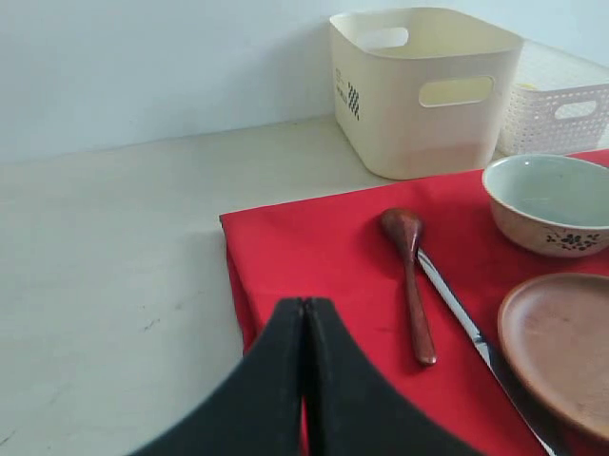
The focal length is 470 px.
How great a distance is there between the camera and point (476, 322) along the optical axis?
13.52 inches

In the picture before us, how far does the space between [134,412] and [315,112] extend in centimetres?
50.8

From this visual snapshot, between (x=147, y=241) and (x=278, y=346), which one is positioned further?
(x=147, y=241)

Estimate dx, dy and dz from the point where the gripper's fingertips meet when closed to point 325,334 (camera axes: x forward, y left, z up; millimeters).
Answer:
(-25, -3, 6)

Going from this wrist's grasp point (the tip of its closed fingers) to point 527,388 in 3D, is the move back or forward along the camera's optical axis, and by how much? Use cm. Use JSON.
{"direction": "forward", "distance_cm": 16.9}

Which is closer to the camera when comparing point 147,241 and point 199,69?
point 147,241

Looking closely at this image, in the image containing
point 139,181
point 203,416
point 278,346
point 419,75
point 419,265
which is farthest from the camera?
point 139,181

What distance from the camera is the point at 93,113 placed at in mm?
618

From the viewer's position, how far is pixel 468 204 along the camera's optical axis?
1.531 ft

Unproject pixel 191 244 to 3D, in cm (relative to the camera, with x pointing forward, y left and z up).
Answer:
(44.9, 10.6, -3.6)

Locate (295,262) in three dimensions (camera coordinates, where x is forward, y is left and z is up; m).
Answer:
(0.403, 0.006, -0.048)

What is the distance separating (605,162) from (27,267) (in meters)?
0.59

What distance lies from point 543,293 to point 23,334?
0.40m

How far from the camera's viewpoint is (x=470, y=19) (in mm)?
611

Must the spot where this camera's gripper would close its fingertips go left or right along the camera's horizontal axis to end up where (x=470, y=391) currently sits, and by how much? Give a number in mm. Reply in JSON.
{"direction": "right", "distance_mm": 103}

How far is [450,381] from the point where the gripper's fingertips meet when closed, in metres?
0.22

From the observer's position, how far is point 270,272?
391 mm

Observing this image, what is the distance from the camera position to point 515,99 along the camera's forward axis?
542 millimetres

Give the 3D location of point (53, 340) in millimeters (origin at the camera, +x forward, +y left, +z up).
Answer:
(354, 186, -100)

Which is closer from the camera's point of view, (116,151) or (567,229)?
(567,229)

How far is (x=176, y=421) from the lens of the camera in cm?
29.2

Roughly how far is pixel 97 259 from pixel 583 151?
0.57 metres

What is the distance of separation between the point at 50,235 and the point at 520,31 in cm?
71.5

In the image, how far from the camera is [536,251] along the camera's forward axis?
1.277 ft

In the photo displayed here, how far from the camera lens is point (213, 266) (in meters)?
0.42

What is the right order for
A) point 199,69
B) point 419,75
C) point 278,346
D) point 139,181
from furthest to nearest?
1. point 199,69
2. point 139,181
3. point 419,75
4. point 278,346

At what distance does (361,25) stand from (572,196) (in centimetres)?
37.0
